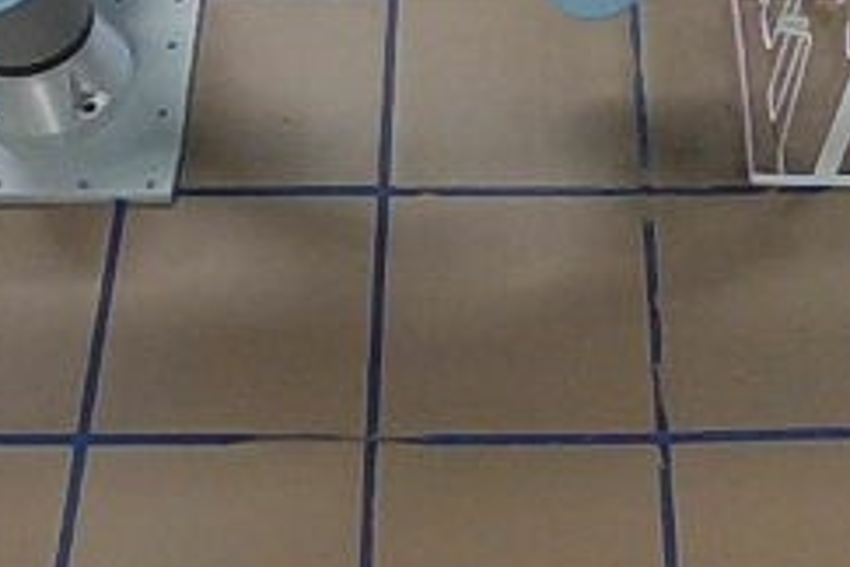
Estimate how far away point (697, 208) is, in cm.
117.0
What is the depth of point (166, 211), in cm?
117.7
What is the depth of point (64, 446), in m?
1.060
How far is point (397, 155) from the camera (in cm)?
119.6
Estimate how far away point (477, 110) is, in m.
1.223
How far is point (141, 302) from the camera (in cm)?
112.4
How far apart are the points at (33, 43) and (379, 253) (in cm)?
34.4
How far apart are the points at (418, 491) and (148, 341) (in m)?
0.273
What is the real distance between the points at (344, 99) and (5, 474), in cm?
45.0
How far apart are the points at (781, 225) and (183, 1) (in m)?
0.619
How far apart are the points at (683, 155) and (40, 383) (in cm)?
60.1
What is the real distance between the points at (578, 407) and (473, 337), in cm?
11.0
